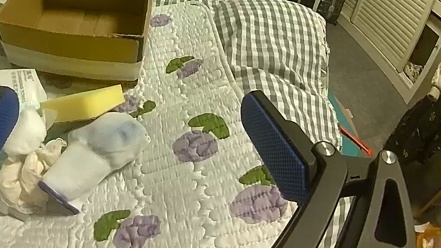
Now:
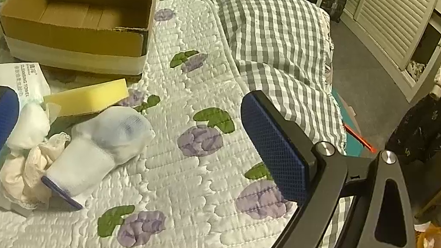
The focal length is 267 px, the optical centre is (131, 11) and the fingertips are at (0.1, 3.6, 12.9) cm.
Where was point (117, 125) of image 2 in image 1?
[113, 131]
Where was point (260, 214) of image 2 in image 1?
[254, 219]
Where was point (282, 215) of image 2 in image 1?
[276, 219]
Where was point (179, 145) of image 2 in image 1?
[174, 150]
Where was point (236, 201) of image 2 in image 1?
[230, 205]
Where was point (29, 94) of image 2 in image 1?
[25, 100]
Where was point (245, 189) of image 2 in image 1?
[240, 194]
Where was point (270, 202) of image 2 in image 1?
[265, 206]
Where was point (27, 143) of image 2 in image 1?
[24, 149]
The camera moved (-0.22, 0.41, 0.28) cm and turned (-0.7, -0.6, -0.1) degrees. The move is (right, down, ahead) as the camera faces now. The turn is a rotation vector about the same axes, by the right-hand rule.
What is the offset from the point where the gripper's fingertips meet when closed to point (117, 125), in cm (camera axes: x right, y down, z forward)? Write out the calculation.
In image 1: (113, 131)
Lens distortion: too large to triangulate
Depth ≈ 25.2 cm
Right of the camera ≈ -1.4 cm
Down from the camera ≈ 11.4 cm
From the fingertips = (right, down, depth) - fingertips = (-1.4, 11.4, 25.2) - (0.1, 3.6, 12.9) = (-1.5, 7.8, 12.3) cm
If I closed now, would that point be between the fingertips? no
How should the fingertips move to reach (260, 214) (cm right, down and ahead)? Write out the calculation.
In image 1: (254, 219)
Lens distortion: too large to triangulate
Depth ≈ 15.2 cm
Right of the camera ≈ 10.7 cm
Down from the camera ≈ 16.7 cm
From the fingertips = (right, down, depth) - fingertips = (10.7, 16.7, 15.2) - (0.1, 3.6, 12.9) = (10.6, 13.1, 2.3) cm
If I closed now, would that point be between the fingertips? no
